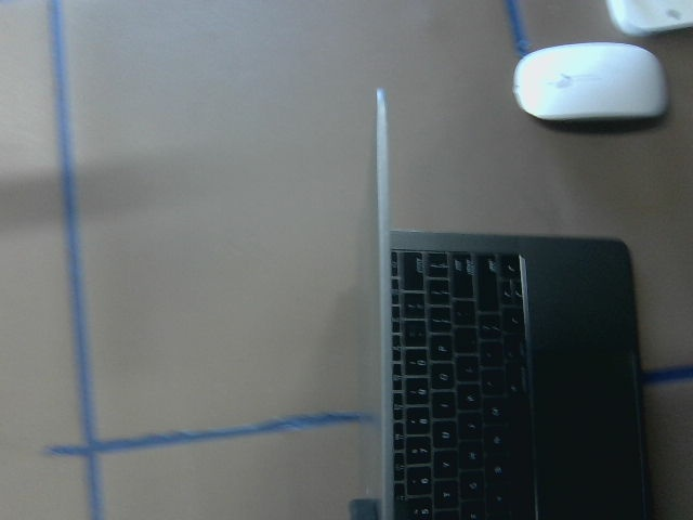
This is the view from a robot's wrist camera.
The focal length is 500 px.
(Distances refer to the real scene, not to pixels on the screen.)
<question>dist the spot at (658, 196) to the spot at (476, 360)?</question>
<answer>~197 millimeters</answer>
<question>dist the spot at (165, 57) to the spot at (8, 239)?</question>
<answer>~207 millimeters</answer>
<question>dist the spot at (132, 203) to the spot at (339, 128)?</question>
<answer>~186 millimeters</answer>
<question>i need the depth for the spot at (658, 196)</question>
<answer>~396 millimeters</answer>
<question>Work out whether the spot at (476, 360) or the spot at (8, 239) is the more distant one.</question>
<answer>the spot at (8, 239)</answer>
